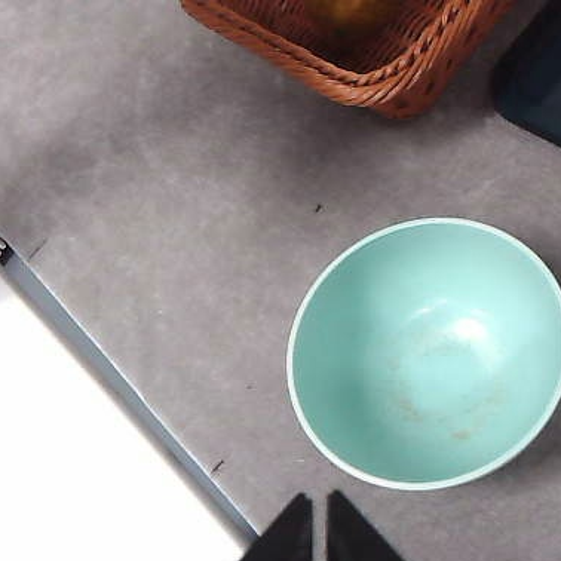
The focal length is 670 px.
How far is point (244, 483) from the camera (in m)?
0.349
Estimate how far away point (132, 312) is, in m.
0.415
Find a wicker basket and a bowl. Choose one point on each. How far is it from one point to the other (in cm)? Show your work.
Wicker basket: at (398, 73), depth ≈ 32.0 cm
Bowl: at (431, 340), depth ≈ 33.4 cm
Difference in the image plane ≈ 12.9 cm
Depth difference = 33.4 - 32.0 = 1.4 cm
Distance = √(difference in the image plane² + depth difference²) = √(12.9² + 1.4²) = 13.0 cm
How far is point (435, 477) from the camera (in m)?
0.273
